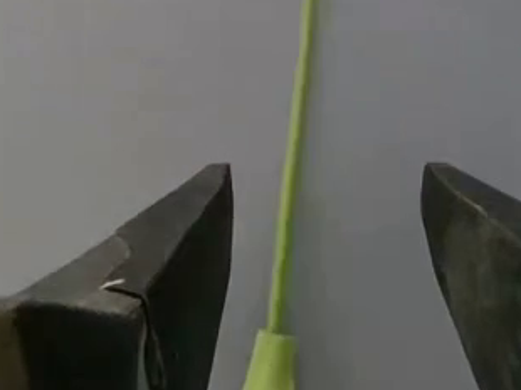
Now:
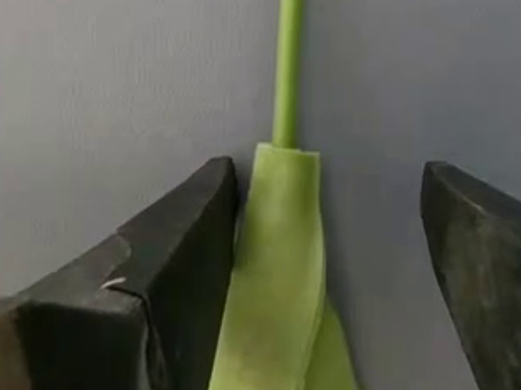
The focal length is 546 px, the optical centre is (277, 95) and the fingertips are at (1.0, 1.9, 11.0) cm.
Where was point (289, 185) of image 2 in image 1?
[273, 368]
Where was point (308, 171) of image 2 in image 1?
[287, 355]
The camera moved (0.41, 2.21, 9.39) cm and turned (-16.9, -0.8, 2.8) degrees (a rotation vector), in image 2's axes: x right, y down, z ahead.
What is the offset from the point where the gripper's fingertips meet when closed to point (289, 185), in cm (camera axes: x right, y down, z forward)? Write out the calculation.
Same point in image 1: (273, 368)
Lens distortion: too large to triangulate
Estimated depth ≈ 10.2 cm
Right of the camera = (x - centre x) · depth / focal length = (289 - 277) · 10.2 / 546 = 0.2 cm
Down from the camera = (y - centre y) · depth / focal length = (185 - 95) · 10.2 / 546 = 1.7 cm
Offset = (right, down, depth) - fingertips = (0.2, 1.7, 10.2) - (1.0, 1.9, 11.0) = (-0.8, -0.2, -0.8) cm
Between the fingers? yes
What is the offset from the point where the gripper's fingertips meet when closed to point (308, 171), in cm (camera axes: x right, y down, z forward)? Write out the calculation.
Same point in image 1: (287, 355)
Lens distortion: too large to triangulate
Estimated depth ≈ 10.3 cm
Right of the camera = (x - centre x) · depth / focal length = (308 - 277) · 10.3 / 546 = 0.6 cm
Down from the camera = (y - centre y) · depth / focal length = (171 - 95) · 10.3 / 546 = 1.4 cm
Offset = (right, down, depth) - fingertips = (0.6, 1.4, 10.3) - (1.0, 1.9, 11.0) = (-0.4, -0.5, -0.7) cm
Between the fingers? yes
